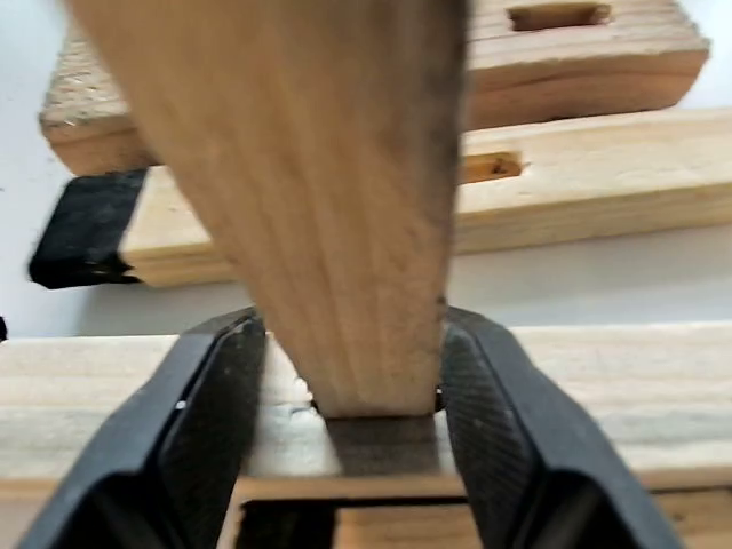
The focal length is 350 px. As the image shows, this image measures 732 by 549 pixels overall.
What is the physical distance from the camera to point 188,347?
7.1 centimetres

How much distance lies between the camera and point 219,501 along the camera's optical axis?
0.069 metres

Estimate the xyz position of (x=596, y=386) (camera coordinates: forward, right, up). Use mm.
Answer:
(83, 57, -22)

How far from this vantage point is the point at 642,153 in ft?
0.356

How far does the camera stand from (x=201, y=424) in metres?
0.063

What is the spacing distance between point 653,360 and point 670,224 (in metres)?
0.059

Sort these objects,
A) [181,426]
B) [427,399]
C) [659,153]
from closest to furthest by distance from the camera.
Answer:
[181,426]
[427,399]
[659,153]

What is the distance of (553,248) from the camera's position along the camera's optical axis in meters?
0.118

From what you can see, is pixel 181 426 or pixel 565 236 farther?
pixel 565 236

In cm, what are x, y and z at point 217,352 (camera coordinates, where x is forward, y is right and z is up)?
(7.1, -2.9, -1.2)

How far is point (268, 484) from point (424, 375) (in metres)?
0.047

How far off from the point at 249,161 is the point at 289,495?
0.076 metres

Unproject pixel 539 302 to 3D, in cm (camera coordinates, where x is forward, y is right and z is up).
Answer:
(11.1, 5.8, -0.3)

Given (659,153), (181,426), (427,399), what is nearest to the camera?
(181,426)

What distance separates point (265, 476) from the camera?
8.2 cm

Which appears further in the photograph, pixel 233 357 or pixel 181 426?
pixel 233 357

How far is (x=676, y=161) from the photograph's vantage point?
0.348ft

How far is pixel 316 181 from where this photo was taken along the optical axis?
44mm

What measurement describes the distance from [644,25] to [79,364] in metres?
0.207

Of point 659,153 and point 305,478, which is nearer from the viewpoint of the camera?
point 305,478

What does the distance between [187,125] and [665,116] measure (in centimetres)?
14.8

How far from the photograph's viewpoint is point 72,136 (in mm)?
121

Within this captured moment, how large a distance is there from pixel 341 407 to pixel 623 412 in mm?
65
